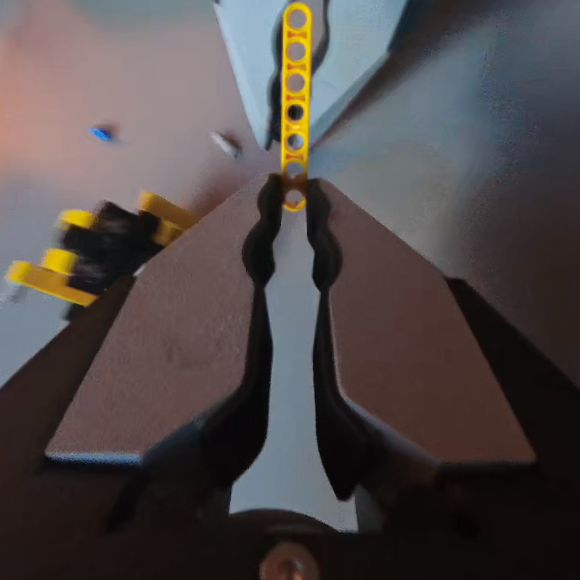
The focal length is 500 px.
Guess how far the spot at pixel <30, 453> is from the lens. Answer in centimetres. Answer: Roughly 6.9 cm.
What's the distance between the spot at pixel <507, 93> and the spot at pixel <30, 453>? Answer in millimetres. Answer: Roughly 185 mm.
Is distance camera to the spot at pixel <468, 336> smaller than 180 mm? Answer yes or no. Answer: Yes.
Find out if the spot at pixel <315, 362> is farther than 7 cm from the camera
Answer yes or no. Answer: Yes.
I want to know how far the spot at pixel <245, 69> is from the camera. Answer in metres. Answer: Roughly 0.167 m.
